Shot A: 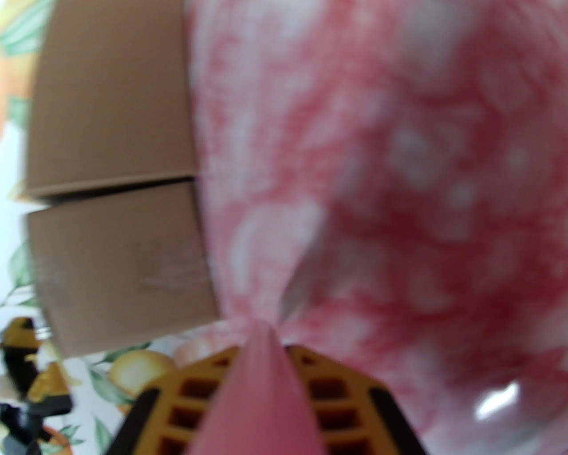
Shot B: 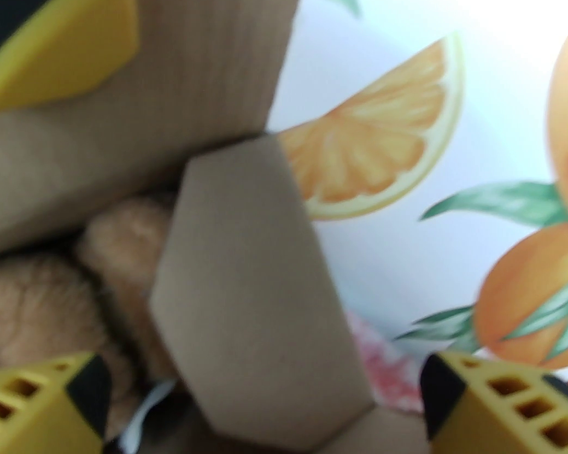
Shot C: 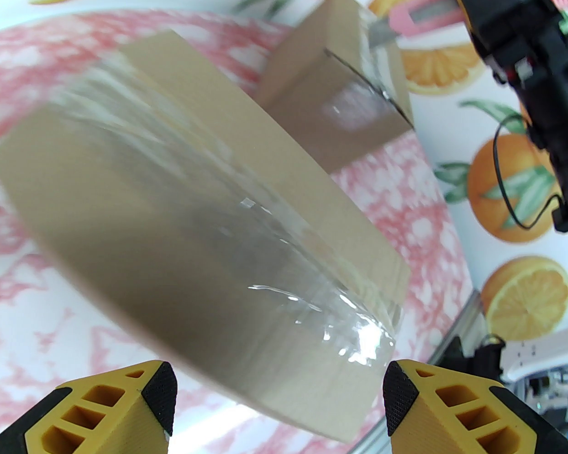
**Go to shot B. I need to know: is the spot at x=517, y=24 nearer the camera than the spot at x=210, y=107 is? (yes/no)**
no

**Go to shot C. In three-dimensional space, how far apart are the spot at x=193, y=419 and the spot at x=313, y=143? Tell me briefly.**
About 12.9 inches, straight-line.

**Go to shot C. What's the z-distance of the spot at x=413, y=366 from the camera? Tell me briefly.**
Approximately 3.2 inches.

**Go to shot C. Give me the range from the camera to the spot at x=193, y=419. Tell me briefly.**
It's about 9.3 inches away.

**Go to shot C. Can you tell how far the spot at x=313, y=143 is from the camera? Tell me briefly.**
I'd say 13.9 inches.

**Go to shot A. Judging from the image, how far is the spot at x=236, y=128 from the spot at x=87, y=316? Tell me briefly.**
Just about 7.5 inches.

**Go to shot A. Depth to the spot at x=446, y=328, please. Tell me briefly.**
2.9 inches, roughly.

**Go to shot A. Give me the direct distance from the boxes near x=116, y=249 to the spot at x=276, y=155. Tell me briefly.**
Roughly 6.3 inches in a straight line.

